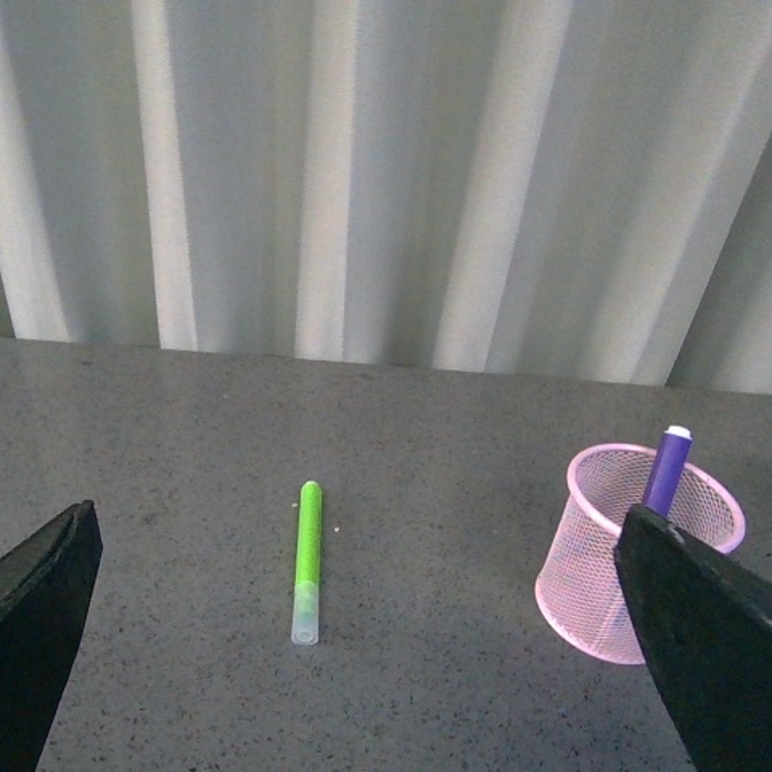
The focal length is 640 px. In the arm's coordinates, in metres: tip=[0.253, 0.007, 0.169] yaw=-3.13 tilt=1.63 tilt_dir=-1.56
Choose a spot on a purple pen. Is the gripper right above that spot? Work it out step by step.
Purple pen: pixel (674, 443)
Going straight down, the gripper lands: below the picture
Error right in the picture ~ 0.217 m
Error up in the picture ~ 0.235 m
Picture right, in the arm's axes = (cos(yaw), sin(yaw)) = (cos(-3.13), sin(-3.13)) = (-1.000, -0.012)
Picture up, in the arm's axes = (-sin(yaw), cos(yaw)) = (0.012, -1.000)
Move = error right * picture right + error up * picture up = 0.217 * (-1.000, -0.012) + 0.235 * (0.012, -1.000) = (-0.214, -0.238) m
Goal = tip + move = (0.253, 0.007) + (-0.214, -0.238) = (0.039, -0.231) m
Length of the move = sqrt((-0.214)**2 + (-0.238)**2) = 0.320 m
Lined up (within 0.02 m)? 0.320 >= 0.02, so no
